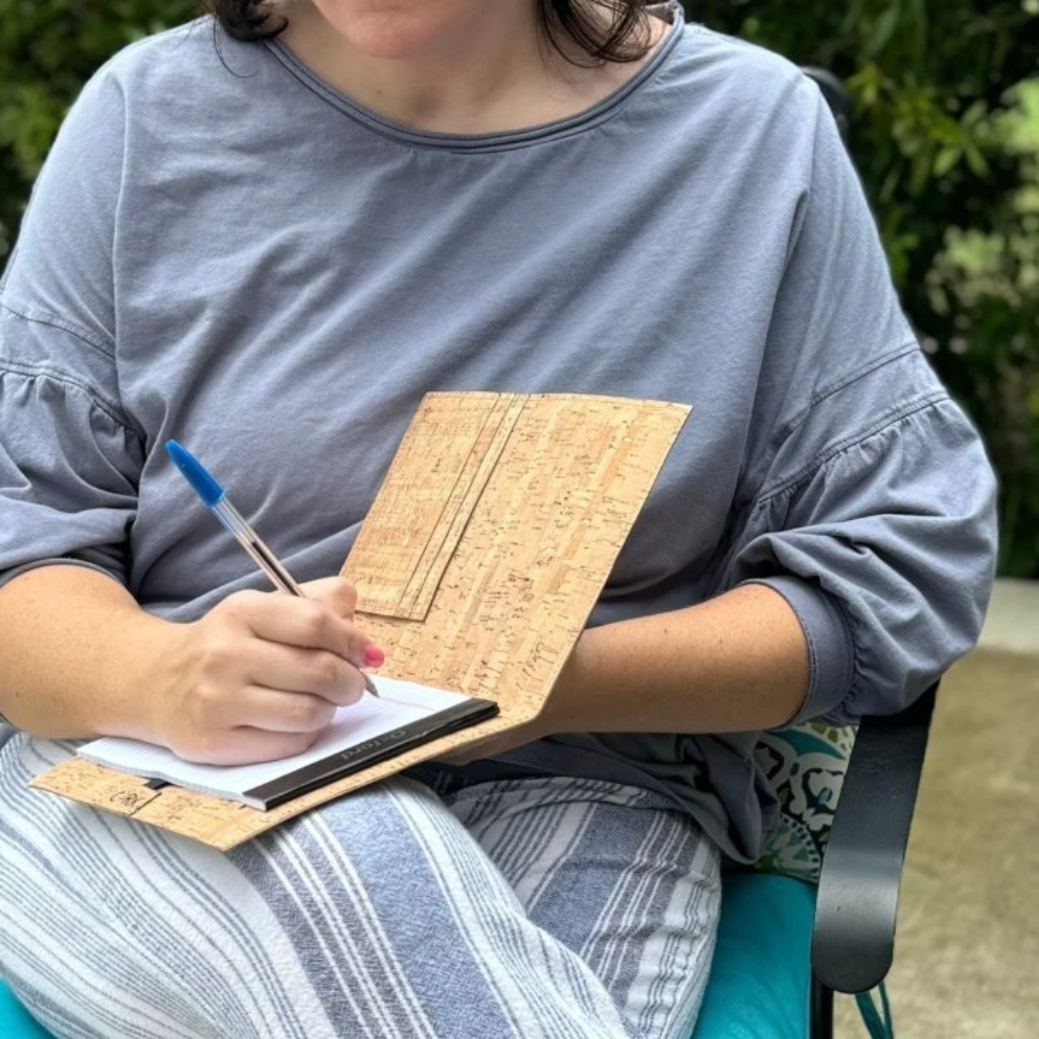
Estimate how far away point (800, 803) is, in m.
1.783
